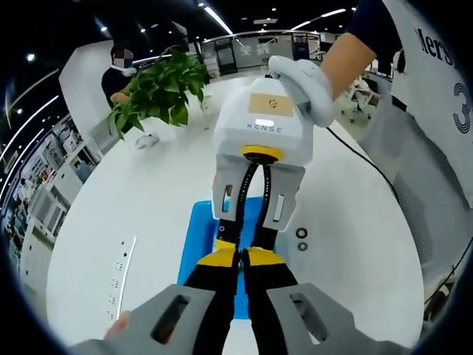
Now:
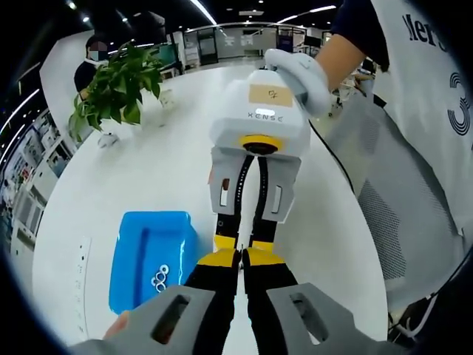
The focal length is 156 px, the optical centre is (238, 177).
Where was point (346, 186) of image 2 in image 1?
[381, 178]
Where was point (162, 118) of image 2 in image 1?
[207, 122]
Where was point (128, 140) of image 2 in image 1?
[170, 142]
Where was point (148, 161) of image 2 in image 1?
[202, 159]
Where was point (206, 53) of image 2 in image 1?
[225, 63]
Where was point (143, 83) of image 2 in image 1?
[189, 86]
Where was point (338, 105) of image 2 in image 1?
[357, 110]
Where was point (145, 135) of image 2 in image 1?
[190, 137]
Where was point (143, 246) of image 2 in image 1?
[210, 237]
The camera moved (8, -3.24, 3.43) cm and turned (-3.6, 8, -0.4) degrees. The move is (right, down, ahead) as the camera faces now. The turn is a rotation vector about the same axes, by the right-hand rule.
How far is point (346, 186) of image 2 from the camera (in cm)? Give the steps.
Same point in image 1: (381, 178)
Lens distortion: too large to triangulate
Depth ≈ 25.9 cm
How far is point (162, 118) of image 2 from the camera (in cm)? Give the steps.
Same point in image 1: (207, 122)
Lens distortion: too large to triangulate
Depth ≈ 53.1 cm
